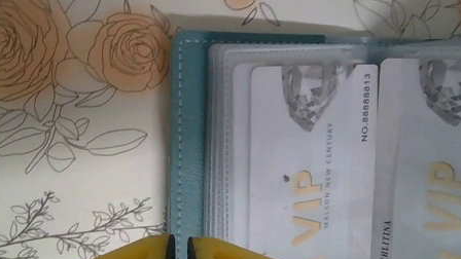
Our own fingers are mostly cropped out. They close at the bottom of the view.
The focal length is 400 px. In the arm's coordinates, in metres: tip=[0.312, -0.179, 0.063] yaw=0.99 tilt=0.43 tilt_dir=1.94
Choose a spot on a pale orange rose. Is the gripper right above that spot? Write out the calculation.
Pale orange rose: pixel (0, 29)
Going straight down, the gripper lands at: (145, 192)
Gap right in the image ≈ -0.044 m
Gap up in the image ≈ 0.056 m
Image right, in the arm's axes = (cos(yaw), sin(yaw)) = (cos(0.99), sin(0.99)) = (0.549, 0.836)
Image up, in the arm's axes = (-sin(yaw), cos(yaw)) = (-0.836, 0.549)
Move = gap right · image right + gap up · image up = -0.044 · (0.549, 0.836) + 0.056 · (-0.836, 0.549) = (-0.071, -0.006) m
Goal = tip + move = (0.312, -0.179) + (-0.071, -0.006) = (0.241, -0.185) m
Distance to move = √((-0.071)² + (-0.006)²) = 0.071 m
Lined up (within 0.02 m)? 0.071 ≥ 0.02, so no
